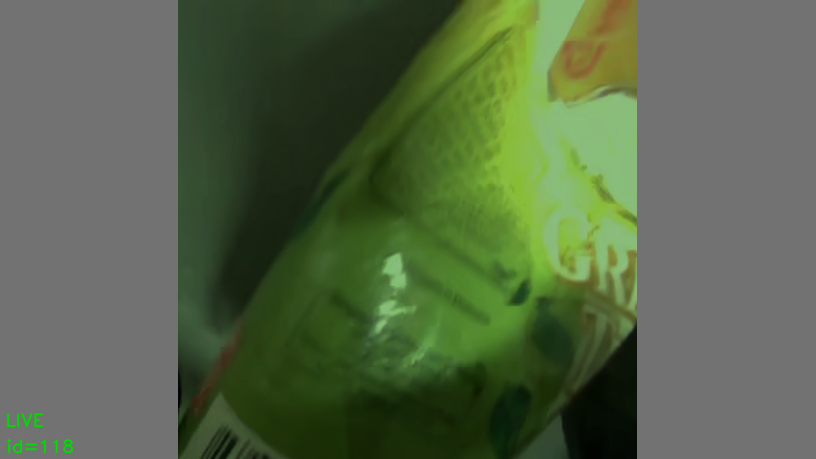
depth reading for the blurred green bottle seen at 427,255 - 6.9 cm
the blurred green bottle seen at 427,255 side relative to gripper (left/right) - right
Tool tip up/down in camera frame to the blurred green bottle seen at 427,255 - up
